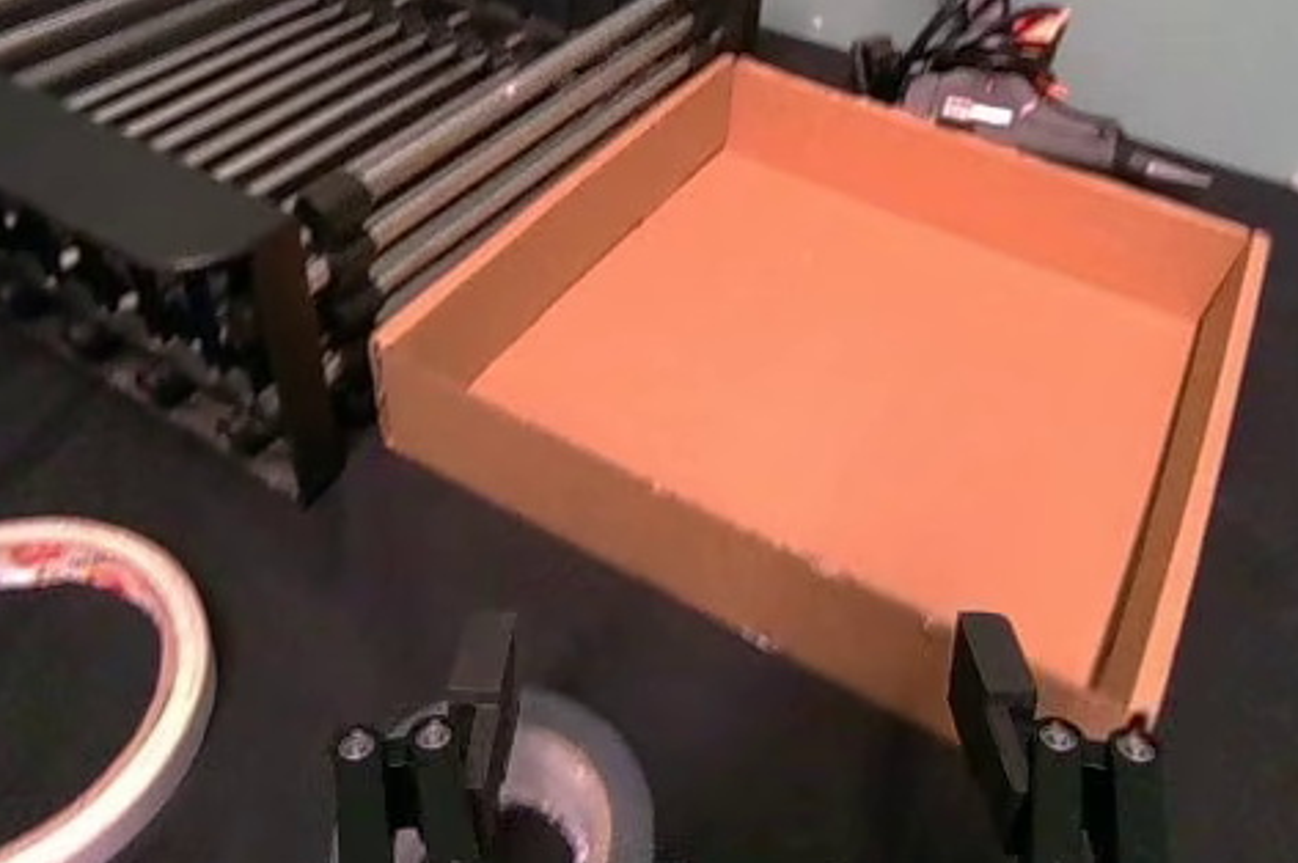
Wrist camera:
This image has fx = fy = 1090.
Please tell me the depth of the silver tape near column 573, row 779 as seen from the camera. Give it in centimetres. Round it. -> 22 cm
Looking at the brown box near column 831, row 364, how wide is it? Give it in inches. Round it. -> 8 in
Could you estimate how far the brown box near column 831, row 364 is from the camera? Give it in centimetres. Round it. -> 34 cm
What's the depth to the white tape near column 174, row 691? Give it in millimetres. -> 230 mm
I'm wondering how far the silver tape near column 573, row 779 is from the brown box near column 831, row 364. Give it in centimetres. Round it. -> 16 cm
